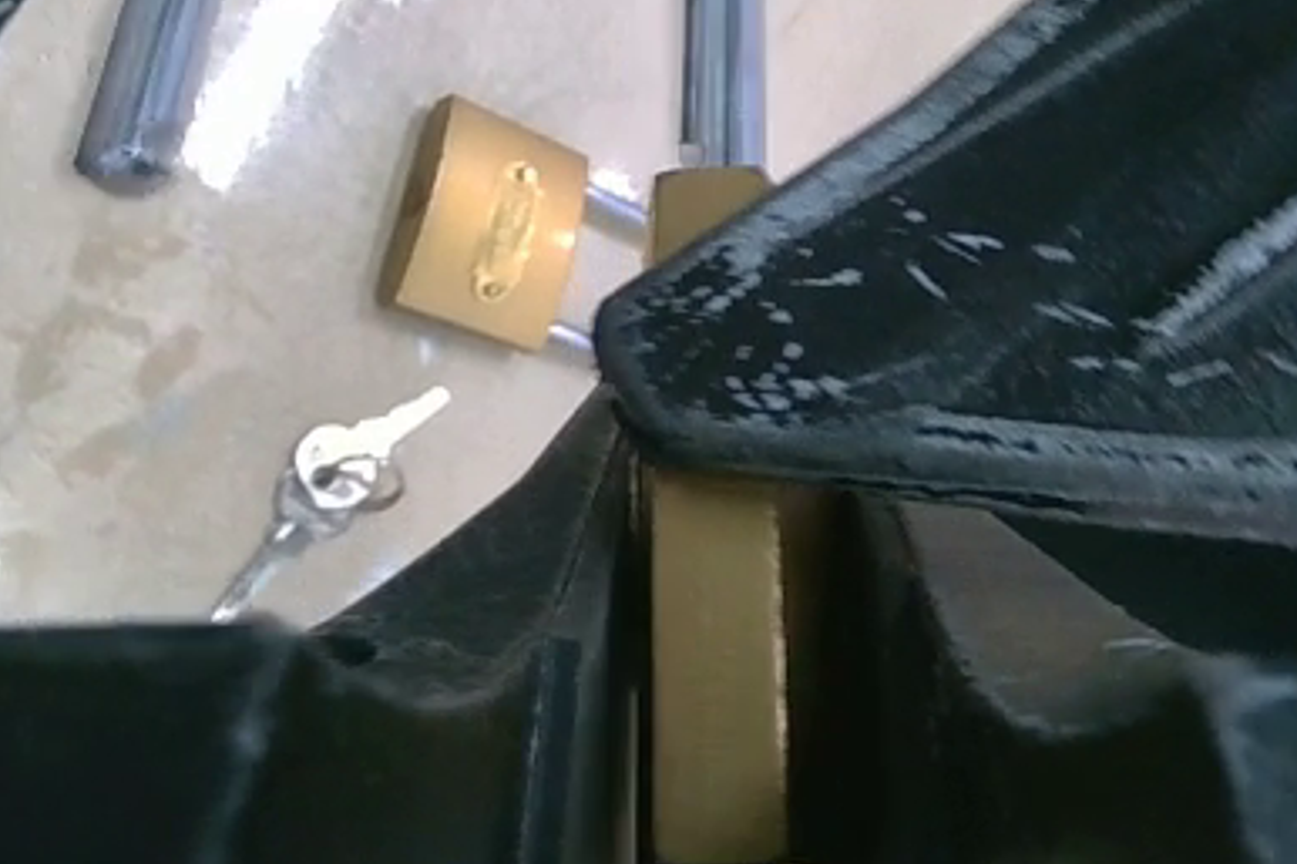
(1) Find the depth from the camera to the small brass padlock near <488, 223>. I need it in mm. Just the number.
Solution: 341
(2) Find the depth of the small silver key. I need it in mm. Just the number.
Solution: 327
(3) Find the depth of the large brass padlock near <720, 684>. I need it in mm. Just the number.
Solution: 92
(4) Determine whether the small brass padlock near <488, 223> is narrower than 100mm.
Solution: yep
